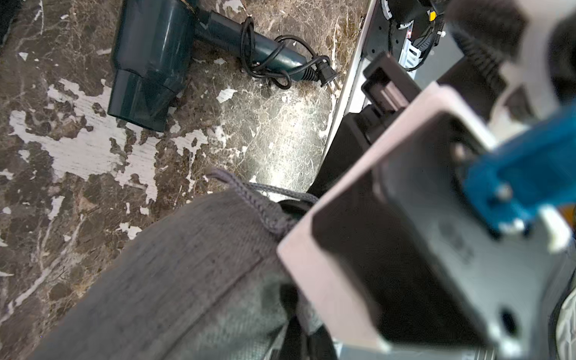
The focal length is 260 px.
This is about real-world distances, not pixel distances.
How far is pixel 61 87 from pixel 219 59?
160mm

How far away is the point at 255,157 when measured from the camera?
35.0cm

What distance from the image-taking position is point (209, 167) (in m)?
0.328

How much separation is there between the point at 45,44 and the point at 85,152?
0.102 m

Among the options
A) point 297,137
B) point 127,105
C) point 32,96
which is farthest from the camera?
point 297,137

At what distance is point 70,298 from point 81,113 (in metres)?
0.180

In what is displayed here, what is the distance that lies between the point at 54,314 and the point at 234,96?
0.949ft

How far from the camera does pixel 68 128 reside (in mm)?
276

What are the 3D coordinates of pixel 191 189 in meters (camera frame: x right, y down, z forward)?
(-0.116, 0.010, 0.322)

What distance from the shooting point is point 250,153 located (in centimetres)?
34.7

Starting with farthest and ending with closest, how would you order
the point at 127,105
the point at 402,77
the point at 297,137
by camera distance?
the point at 297,137
the point at 127,105
the point at 402,77

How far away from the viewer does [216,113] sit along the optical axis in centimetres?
32.8

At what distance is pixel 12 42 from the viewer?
0.847 ft

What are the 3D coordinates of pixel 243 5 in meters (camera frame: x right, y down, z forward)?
(-0.056, -0.212, 0.334)

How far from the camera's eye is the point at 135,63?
0.242 metres

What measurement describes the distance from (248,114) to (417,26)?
332 millimetres

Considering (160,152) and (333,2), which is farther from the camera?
(333,2)

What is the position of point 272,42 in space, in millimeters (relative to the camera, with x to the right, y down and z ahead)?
(-18, -154, 307)

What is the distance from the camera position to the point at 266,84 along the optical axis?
1.150 ft

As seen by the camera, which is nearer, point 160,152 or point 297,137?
point 160,152

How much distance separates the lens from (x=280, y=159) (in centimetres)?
36.3

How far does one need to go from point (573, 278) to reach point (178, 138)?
1.125 meters

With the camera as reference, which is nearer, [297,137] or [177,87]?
[177,87]
